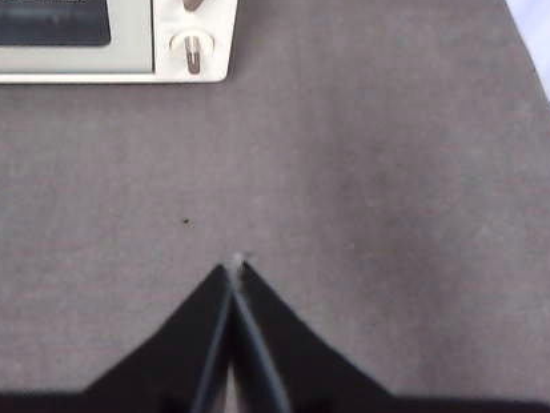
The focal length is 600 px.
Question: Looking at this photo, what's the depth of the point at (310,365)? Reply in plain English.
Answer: The depth is 8.9 cm.

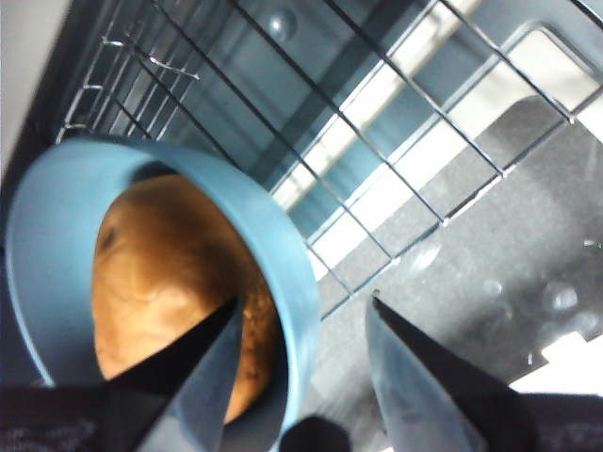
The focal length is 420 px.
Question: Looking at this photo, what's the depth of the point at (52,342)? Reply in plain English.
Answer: The depth is 16.3 cm.

